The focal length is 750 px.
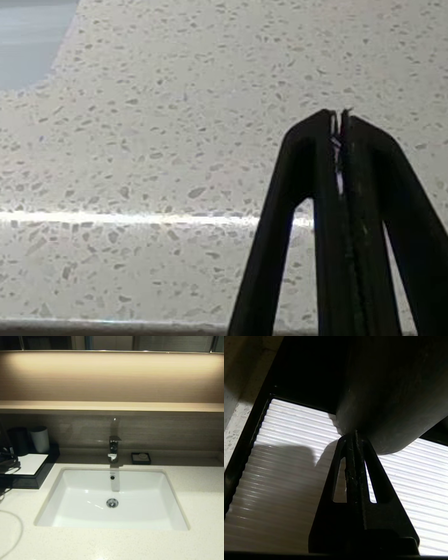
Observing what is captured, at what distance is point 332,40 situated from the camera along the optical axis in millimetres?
342

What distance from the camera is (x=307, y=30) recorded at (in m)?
0.351

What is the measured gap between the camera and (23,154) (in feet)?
0.985

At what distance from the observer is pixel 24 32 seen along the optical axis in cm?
63.7

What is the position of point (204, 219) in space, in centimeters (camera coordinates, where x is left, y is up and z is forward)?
(0.6, -1.8, 26.4)

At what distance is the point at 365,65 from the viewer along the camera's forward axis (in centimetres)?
32.6

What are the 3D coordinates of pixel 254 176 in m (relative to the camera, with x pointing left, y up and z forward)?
(-0.012, -0.003, 0.279)

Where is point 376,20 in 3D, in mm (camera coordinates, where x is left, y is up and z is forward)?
(-74, 71, 353)

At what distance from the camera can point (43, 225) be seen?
0.883ft

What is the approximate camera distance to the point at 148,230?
26.2cm

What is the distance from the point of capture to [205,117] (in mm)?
308

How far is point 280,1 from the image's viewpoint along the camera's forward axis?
14.71 inches
